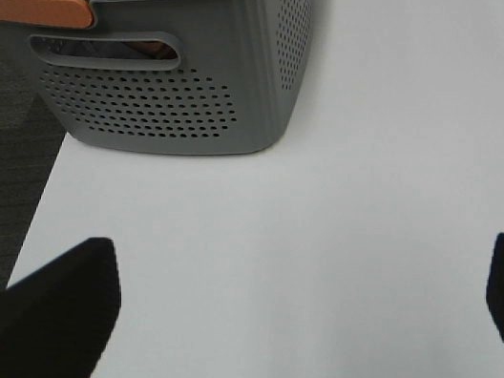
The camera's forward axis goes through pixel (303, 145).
Work out the vector from the gripper's fingertips to the orange-brown handle, giving x, y, z in cm along the camera axes x right, y down, z forward.
=> -17.8, -12.5, 20.5
